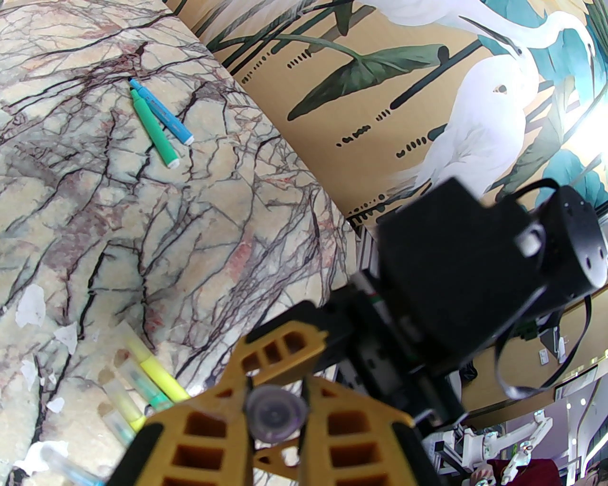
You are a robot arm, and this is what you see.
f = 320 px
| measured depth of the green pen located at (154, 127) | 32.7 centimetres |
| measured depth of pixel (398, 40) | 46.9 centimetres |
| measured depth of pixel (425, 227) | 7.2 centimetres |
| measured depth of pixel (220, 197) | 38.5 centimetres |
